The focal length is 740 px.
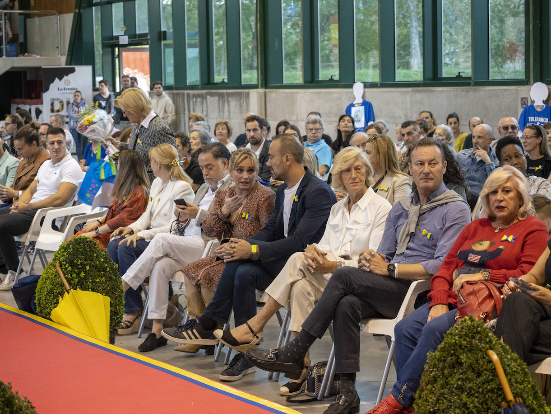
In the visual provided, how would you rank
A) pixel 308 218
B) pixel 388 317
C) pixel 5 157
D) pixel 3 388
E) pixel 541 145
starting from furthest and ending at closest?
pixel 5 157 > pixel 541 145 > pixel 308 218 > pixel 388 317 > pixel 3 388

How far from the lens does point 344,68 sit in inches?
513

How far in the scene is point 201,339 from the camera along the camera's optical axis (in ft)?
15.1

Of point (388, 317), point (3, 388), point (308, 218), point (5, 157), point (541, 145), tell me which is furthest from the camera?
point (5, 157)

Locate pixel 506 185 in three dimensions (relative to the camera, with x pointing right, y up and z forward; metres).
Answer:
(1.10, 0.10, 3.53)

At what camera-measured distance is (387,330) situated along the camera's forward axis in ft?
12.2

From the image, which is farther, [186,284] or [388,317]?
[186,284]

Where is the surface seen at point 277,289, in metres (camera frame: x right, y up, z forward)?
(0.01, -0.47, 4.16)

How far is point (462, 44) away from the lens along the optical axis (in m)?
11.1

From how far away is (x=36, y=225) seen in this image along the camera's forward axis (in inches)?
270

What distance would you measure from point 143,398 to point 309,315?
111 centimetres

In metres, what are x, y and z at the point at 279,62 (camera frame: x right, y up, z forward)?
(0.07, 2.81, 14.41)

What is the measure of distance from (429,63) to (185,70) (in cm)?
700

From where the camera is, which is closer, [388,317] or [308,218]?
[388,317]

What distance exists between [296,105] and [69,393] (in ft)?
36.7

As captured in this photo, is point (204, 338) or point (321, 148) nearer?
point (204, 338)

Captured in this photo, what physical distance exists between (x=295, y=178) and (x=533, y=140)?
2369 millimetres

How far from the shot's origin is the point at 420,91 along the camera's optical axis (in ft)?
37.6

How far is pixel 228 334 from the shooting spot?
426 centimetres

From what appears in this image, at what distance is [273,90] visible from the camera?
1452 centimetres

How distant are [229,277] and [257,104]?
10438 millimetres

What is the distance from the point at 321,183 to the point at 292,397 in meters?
1.34

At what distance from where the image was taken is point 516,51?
33.5 feet
